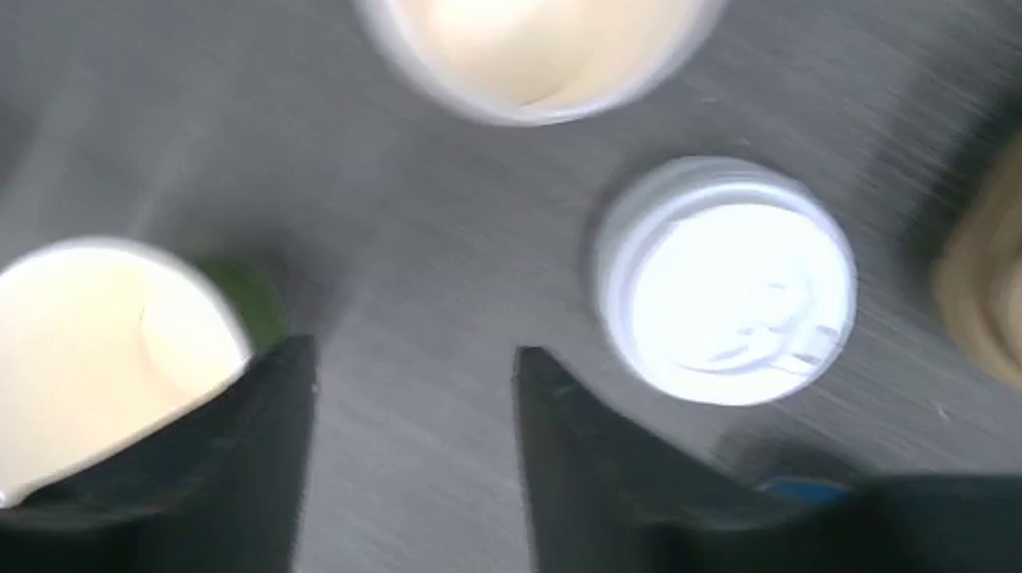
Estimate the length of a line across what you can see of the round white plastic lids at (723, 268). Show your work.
Real size: about 9.4 cm
Opposite edges: (723, 158), (723, 406)
Size in pixels = 406 - 158 = 248 px
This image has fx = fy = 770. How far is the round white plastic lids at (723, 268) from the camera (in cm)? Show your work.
Distance = focal length * real size / size in pixels = 770 * 9.4 / 248 = 29.2 cm
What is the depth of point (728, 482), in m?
0.081
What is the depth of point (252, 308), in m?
0.291
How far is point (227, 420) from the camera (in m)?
0.100
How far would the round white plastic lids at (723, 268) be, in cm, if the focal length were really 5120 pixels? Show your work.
Distance = focal length * real size / size in pixels = 5120 * 9.4 / 248 = 194.1 cm
